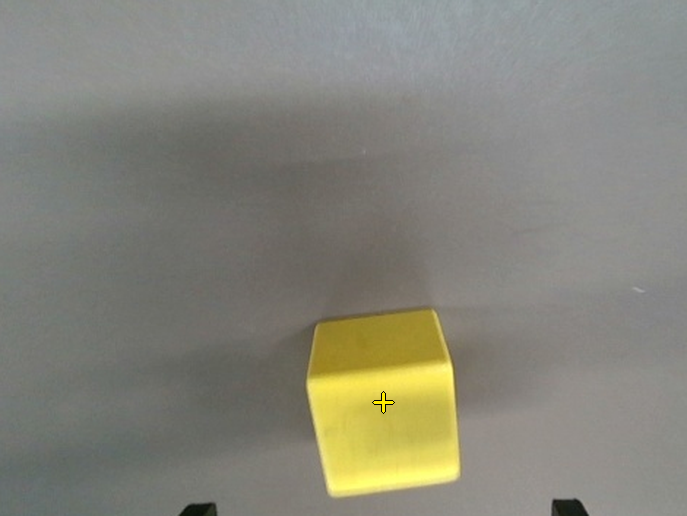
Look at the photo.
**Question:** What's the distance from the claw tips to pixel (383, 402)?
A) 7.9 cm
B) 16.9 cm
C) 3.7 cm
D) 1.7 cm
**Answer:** C)

